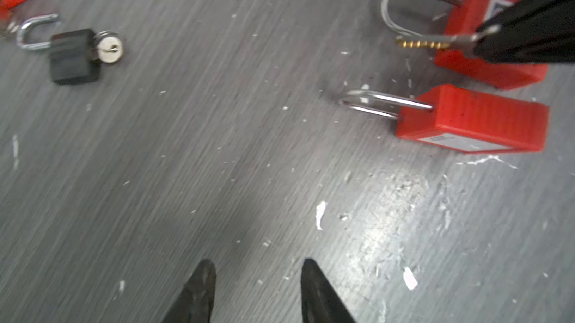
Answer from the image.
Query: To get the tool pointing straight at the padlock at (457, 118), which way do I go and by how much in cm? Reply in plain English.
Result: Slide 9.4 centimeters right and 4.7 centimeters up.
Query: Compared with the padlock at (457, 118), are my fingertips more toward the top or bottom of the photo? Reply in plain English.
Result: The fingertips are nearer the bottom of the photo than the padlock at (457, 118).
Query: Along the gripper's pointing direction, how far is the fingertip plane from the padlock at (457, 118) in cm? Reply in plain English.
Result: About 3.9 centimeters, forward only.
